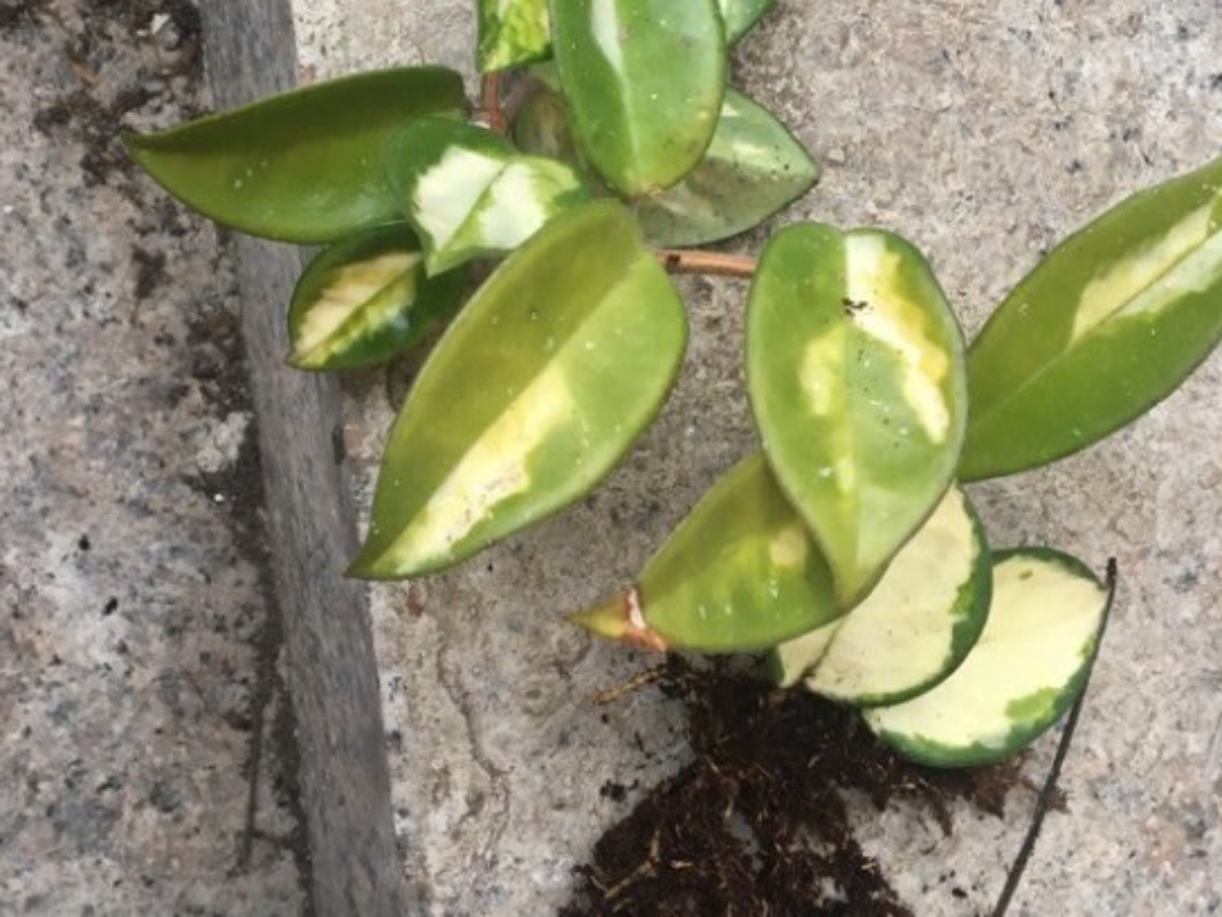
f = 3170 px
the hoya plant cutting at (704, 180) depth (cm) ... 65
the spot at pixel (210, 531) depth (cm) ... 79
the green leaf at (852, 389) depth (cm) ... 60
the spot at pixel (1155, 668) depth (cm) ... 71
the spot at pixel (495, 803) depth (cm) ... 67
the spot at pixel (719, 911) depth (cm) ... 67
